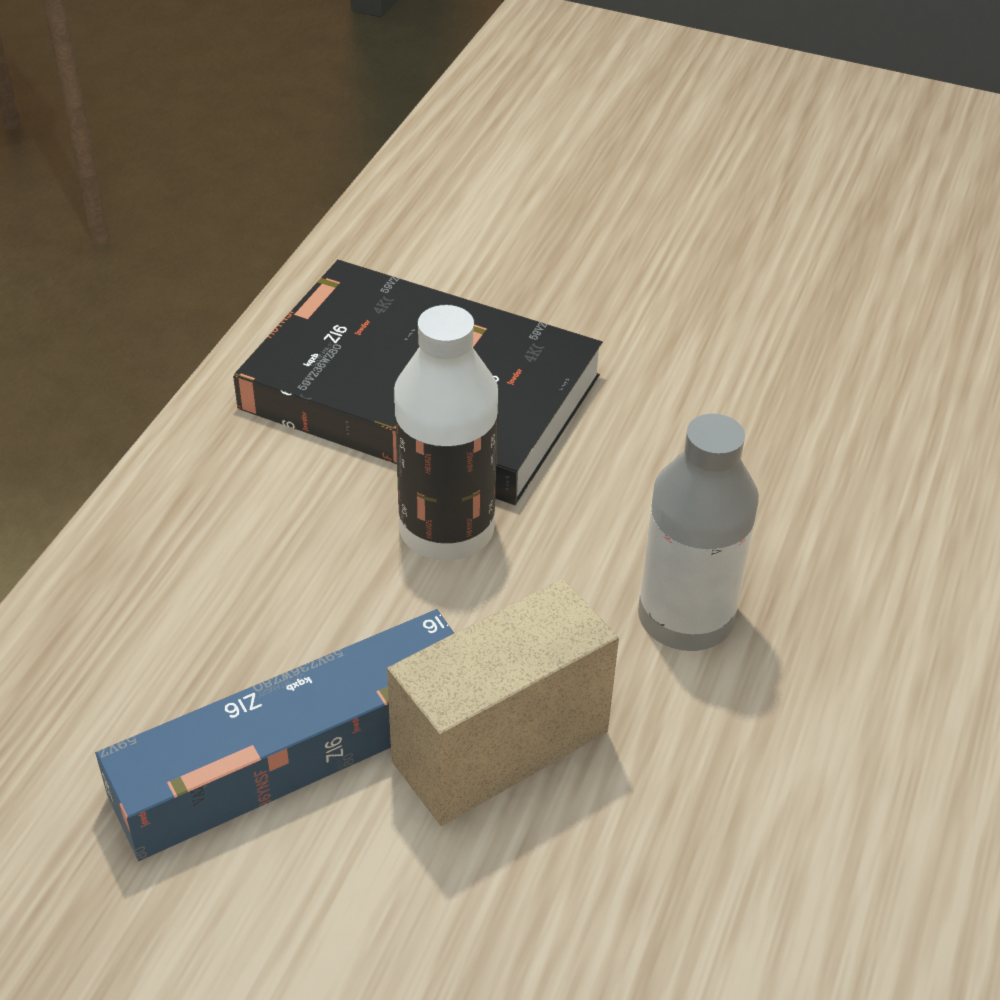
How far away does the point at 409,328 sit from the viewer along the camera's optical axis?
3.397 ft

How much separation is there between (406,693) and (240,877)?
127mm

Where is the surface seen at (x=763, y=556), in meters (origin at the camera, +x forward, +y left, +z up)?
(0.938, -0.159, -0.034)

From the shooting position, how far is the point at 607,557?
0.935 metres

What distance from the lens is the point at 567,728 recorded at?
81.4 cm

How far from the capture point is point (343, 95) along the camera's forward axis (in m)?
2.730

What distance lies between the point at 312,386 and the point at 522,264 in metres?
0.221

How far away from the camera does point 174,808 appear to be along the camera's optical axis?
30.26 inches

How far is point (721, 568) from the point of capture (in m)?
0.838

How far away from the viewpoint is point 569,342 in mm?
1029

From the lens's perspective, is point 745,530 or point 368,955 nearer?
point 368,955

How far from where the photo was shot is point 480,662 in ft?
2.535

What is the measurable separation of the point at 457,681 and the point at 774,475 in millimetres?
314

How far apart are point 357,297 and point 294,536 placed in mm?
199

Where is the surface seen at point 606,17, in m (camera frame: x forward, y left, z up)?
(1.394, -0.095, 0.432)

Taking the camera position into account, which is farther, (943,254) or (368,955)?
(943,254)

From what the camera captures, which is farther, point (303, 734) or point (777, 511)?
point (777, 511)
